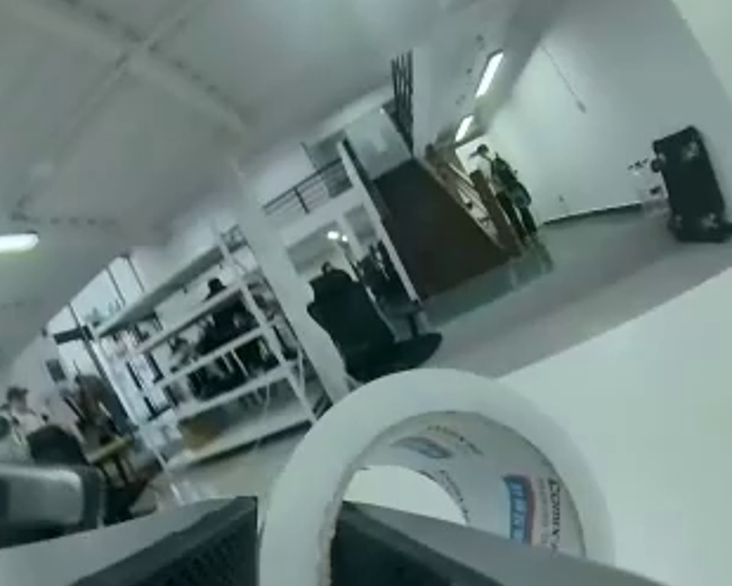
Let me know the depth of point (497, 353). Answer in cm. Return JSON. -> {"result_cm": 235}
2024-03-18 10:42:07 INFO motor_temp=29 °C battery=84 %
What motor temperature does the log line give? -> 29 °C
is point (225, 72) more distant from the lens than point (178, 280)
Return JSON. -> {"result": false}
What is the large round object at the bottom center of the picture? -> It is a roll of tape with a printed inner core.
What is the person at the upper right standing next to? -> The person is standing next to a staircase railing.
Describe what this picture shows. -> A tilted view of a bright indoor workspace shows a roll of tape close to the camera, with shelves, an office chair, a staircase and a few people in the background.
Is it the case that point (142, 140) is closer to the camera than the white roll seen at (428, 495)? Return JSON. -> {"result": false}
